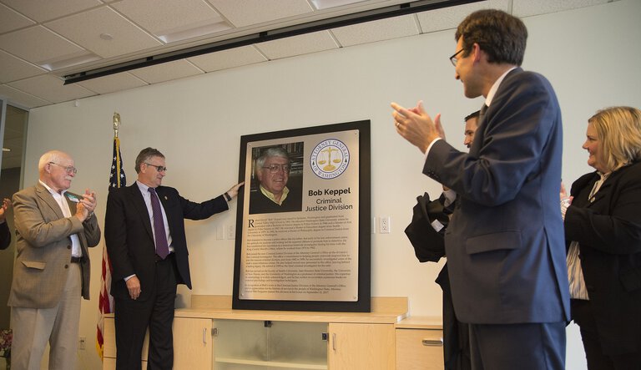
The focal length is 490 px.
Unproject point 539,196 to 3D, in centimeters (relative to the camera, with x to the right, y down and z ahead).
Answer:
(55, 3, 122)

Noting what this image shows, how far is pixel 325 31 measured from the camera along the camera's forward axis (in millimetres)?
3666

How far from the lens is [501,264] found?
119 cm

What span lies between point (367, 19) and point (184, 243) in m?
2.18

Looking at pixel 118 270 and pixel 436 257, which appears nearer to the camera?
pixel 436 257

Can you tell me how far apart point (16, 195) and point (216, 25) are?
184 cm

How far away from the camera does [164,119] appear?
455 cm

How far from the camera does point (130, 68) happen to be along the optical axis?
4336 millimetres

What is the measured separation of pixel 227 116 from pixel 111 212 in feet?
4.14

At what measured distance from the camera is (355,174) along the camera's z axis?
3.66 meters

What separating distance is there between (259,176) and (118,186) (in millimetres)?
1263

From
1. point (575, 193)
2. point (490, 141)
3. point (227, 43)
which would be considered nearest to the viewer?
point (490, 141)

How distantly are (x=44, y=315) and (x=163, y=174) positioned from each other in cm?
131

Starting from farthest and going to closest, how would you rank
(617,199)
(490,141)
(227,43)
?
(227,43) > (617,199) > (490,141)

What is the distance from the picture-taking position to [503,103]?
1.25 metres

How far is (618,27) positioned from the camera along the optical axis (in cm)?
321

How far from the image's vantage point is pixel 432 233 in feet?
7.68

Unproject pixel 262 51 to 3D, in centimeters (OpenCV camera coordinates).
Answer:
(-48, -110, 401)

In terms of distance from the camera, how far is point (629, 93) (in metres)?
3.11

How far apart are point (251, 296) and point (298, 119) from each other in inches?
57.2

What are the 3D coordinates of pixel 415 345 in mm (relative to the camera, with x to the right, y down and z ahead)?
(543, 918, 2795)

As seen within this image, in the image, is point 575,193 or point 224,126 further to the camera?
point 224,126

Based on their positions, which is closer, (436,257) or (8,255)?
(436,257)
